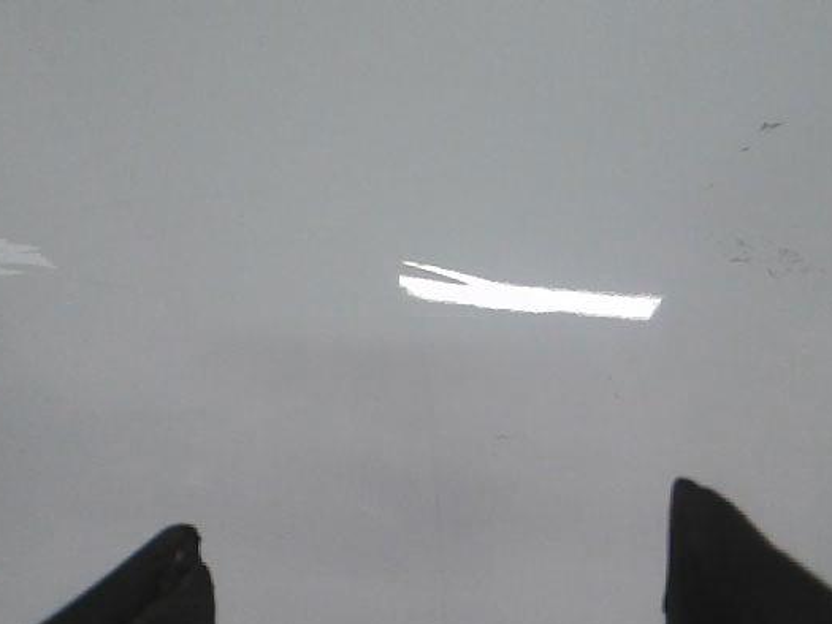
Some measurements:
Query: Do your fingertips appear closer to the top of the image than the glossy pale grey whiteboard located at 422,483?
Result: No.
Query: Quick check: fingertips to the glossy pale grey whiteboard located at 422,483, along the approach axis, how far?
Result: 0.210 meters more.
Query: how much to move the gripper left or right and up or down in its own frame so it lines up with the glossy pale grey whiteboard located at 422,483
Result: The gripper should go 0.008 meters to the left and 0.103 meters down.
